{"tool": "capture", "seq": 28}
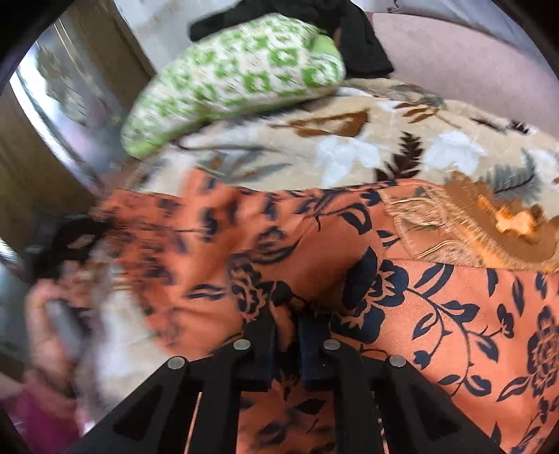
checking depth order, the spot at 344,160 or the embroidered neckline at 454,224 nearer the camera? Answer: the embroidered neckline at 454,224
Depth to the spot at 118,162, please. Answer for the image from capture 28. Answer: 26.4 in
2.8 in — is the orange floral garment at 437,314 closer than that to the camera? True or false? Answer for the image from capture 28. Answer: false
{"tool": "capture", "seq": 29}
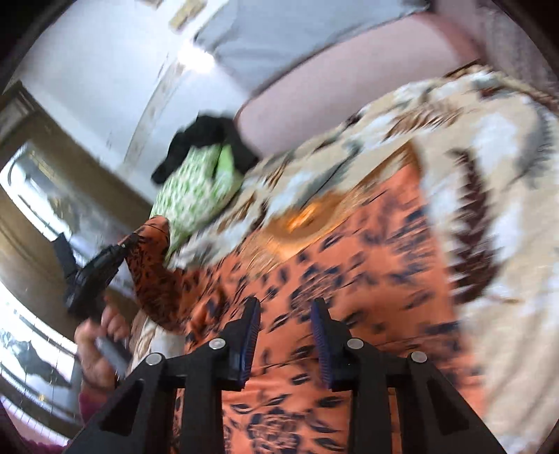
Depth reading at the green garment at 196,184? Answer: 21.3 in
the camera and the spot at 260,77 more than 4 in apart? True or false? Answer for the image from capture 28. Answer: true
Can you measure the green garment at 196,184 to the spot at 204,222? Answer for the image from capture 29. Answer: 4.8 in
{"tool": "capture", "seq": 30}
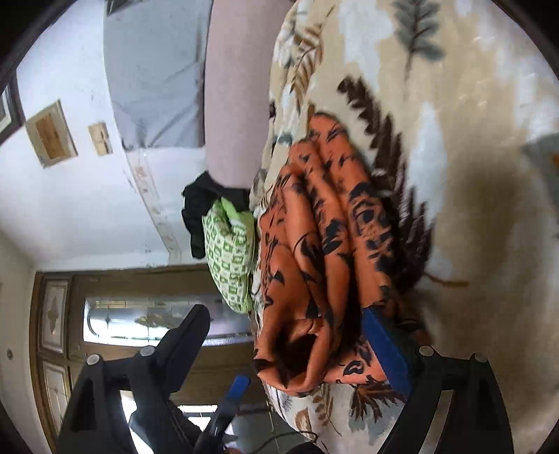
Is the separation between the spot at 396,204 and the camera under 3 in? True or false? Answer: false
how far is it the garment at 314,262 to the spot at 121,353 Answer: 61.9 in
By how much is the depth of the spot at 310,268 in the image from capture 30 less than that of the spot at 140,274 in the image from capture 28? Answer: 1.0 in
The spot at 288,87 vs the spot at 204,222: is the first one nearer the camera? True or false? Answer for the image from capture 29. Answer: true
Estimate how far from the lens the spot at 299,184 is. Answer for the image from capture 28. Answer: 8.4 in
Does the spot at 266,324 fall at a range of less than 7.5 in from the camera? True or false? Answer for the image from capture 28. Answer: true
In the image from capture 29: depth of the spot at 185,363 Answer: 2.6 in
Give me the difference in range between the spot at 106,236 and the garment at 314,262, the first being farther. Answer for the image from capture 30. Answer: 37.2 in
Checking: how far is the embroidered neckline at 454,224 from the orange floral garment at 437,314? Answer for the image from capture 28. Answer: 2.9 in
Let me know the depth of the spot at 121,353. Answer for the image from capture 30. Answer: 39.2 in
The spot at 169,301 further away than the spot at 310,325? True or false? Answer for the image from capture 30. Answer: true
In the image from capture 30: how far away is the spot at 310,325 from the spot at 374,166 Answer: 5.4 in
